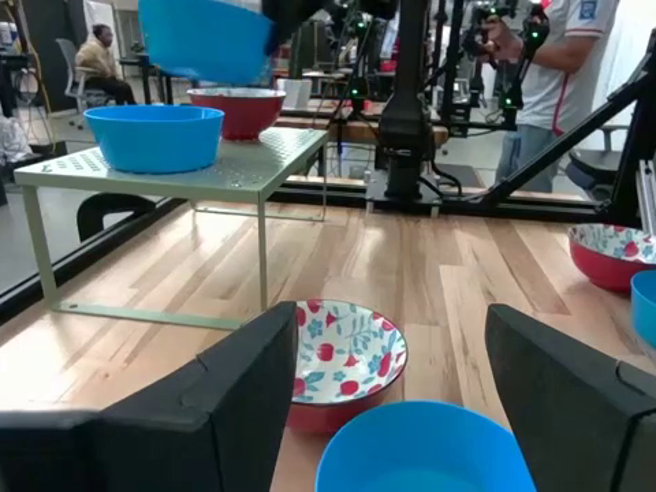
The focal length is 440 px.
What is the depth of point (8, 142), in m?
3.476
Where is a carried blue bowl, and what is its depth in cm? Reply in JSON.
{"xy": [157, 138], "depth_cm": 35.9}
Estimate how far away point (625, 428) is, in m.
0.061
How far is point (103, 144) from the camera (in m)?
0.359
